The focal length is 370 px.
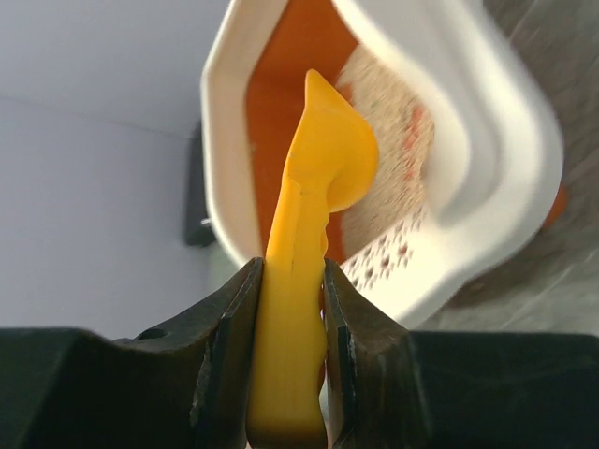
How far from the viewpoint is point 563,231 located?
243mm

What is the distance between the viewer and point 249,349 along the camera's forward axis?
0.367ft

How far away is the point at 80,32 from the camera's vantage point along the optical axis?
0.639 m

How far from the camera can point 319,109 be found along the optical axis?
18.6 centimetres

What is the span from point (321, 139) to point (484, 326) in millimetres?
206

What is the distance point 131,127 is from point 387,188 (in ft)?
2.594

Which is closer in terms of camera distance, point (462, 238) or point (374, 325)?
point (374, 325)

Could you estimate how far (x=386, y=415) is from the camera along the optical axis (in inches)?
1.92

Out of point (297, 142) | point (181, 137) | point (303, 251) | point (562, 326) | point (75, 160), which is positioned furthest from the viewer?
point (181, 137)

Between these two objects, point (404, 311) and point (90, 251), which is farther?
point (90, 251)

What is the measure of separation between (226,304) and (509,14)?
0.335 metres

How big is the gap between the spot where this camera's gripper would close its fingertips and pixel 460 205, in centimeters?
8.7

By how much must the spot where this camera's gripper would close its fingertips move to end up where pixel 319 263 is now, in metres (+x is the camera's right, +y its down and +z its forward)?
(0.010, -0.003, -0.013)

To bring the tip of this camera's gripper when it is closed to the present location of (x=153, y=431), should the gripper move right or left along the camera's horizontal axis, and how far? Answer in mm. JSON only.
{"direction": "left", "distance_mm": 17}

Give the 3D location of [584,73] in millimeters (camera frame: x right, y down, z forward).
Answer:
(188, -101, 246)

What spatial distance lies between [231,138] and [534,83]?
30.3 centimetres

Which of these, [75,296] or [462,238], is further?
[75,296]

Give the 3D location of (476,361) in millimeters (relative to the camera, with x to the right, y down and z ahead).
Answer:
(15, 12, 32)

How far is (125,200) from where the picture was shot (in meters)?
0.875

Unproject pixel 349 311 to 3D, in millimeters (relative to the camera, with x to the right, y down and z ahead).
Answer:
(11, 22, 91)

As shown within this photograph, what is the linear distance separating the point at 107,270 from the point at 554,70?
0.859 metres

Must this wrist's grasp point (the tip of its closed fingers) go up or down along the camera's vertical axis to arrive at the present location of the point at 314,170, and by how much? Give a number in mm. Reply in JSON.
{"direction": "up", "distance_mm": 42}

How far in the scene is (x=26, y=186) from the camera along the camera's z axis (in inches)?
30.52

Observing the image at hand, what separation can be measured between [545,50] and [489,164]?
17.3 centimetres

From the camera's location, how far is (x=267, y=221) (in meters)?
0.401

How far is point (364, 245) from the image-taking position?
1.302 feet

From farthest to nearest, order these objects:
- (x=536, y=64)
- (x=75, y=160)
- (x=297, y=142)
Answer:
(x=75, y=160) > (x=536, y=64) > (x=297, y=142)
